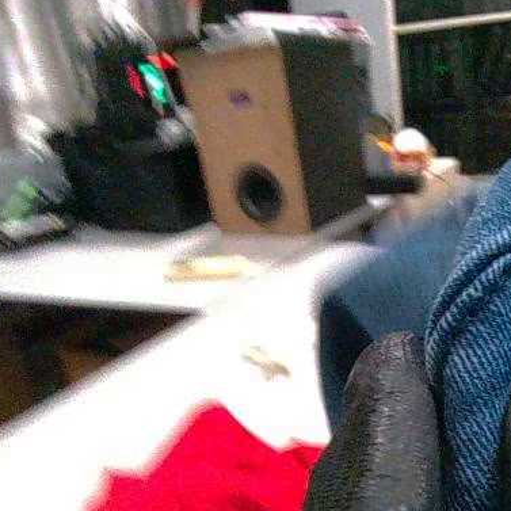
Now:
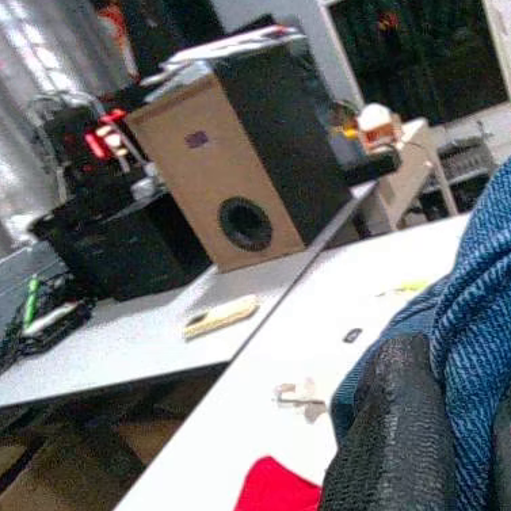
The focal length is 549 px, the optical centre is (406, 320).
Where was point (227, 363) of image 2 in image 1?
[199, 313]
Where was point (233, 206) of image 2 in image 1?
[253, 174]
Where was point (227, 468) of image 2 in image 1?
[170, 403]
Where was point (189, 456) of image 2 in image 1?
[134, 383]
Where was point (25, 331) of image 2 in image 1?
out of view
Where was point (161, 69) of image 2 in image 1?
[227, 23]
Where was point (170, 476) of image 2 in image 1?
[108, 396]
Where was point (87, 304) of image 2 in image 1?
[72, 221]
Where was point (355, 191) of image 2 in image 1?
[372, 200]
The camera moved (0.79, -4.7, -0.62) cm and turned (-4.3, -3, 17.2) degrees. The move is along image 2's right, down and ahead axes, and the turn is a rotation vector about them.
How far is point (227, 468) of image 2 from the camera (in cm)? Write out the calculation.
In image 1: (170, 403)
Lens distortion: small
Corrected for the turn = (170, 403) rotated by (4.3, 3, -17.2) degrees = (233, 420)
Parallax in y = 420 - 468 = -48 px
Pixels from centre = 420 - 320 = 100 px
Depth = (focal length × move down - pixels from centre × move ahead) / parallax = (549 × (-4.7) - 100 × (-0.62)) / (-48) = (-2580.3 - (-62)) / (-48) = -2518.3 / (-48) = 52.5 cm
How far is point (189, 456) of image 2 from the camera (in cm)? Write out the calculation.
In image 1: (134, 383)
Lens distortion: small
Corrected for the turn = (134, 383) rotated by (4.3, 3, -17.2) degrees = (195, 412)
Parallax in y = 412 - 456 = -44 px
Pixels from centre = 412 - 320 = 92 px
Depth = (focal length × move down - pixels from centre × move ahead) / parallax = (549 × (-4.7) - 92 × (-0.62)) / (-44) = (-2580.3 - (-57.04)) / (-44) = -2523.26 / (-44) = 57.3 cm
